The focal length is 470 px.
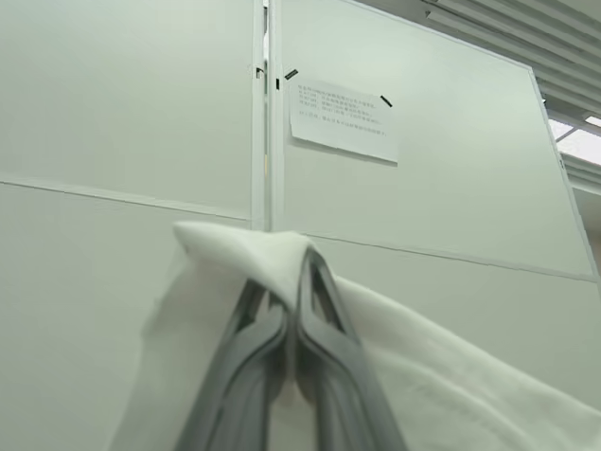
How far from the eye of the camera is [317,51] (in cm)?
132.6

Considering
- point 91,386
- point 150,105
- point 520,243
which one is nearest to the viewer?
point 91,386

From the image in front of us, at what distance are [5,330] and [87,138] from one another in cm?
39.7

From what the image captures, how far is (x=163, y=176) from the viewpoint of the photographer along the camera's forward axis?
915mm

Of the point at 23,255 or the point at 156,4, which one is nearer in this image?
the point at 23,255

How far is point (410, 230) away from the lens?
1146mm

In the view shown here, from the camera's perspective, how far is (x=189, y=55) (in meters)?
1.102

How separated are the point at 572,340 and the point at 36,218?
49.69 inches

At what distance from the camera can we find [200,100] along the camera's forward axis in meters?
1.051

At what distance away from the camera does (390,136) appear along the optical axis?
4.223ft

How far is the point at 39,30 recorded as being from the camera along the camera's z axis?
3.098 feet

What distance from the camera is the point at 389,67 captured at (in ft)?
4.717

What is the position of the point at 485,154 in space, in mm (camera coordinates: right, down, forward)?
(560, -215, 1439)

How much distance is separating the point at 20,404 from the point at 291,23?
3.807ft

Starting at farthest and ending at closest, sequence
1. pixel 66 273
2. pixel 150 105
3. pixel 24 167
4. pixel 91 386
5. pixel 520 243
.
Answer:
pixel 520 243
pixel 150 105
pixel 24 167
pixel 66 273
pixel 91 386

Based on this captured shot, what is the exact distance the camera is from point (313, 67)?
1.286 metres

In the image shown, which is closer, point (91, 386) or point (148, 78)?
point (91, 386)

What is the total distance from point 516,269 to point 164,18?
3.628 feet

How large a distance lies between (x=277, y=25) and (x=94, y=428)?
111.1 cm

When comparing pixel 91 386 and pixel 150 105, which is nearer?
pixel 91 386

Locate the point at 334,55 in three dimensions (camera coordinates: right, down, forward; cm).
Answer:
(9.7, -49.1, 135.2)

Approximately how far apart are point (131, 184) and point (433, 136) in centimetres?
88.4

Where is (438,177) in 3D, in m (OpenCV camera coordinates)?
(0.377, -0.131, 1.292)
